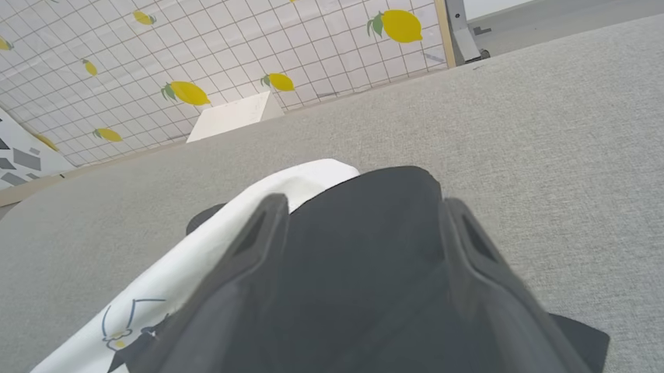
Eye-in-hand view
the spot at (467, 39) z-depth - 94.8 cm.
the lemon-patterned tiled wall at pixel (225, 9) or the spot at (620, 317) farther away - The lemon-patterned tiled wall at pixel (225, 9).
closest to lens, the spot at (503, 98) or the spot at (37, 371) - The spot at (37, 371).
spatial distance the spot at (498, 44) to the lemon-patterned tiled wall at pixel (225, 9) - 69.6 cm.
